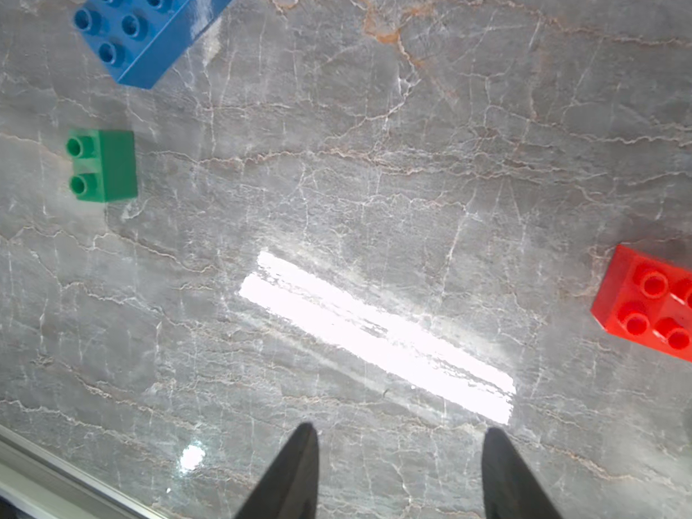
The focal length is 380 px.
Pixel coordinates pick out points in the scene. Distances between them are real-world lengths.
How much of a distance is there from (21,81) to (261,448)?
8.77 inches

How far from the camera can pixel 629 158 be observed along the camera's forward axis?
14.2 cm

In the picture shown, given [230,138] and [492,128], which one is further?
[230,138]

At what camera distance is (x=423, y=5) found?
0.151 m

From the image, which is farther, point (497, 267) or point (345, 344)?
point (345, 344)

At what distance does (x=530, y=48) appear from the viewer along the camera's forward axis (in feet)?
0.469

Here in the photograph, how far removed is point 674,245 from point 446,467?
0.146 meters

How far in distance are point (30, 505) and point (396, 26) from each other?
0.354 m

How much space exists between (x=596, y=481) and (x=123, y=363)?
0.852 feet

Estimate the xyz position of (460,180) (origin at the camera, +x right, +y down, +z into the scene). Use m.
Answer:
(0.052, -0.033, 0.163)

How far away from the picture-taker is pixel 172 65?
19.1cm

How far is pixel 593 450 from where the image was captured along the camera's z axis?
6.86 inches

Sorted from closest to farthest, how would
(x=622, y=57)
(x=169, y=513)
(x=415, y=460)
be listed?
1. (x=622, y=57)
2. (x=415, y=460)
3. (x=169, y=513)

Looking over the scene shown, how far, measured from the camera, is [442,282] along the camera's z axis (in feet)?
0.578

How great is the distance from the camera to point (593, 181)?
147mm

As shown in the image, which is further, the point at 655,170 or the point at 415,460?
the point at 415,460

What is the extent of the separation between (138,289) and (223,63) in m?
0.122

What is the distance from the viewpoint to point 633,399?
6.45 inches

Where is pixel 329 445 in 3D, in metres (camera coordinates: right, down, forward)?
(-0.007, 0.093, 0.214)

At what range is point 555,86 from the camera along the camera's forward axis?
0.143 metres

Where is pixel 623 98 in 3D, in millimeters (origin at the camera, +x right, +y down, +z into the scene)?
(113, -61, 137)

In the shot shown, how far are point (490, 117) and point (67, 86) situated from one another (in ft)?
0.700

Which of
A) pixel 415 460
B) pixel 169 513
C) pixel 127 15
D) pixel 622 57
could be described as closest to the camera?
pixel 622 57
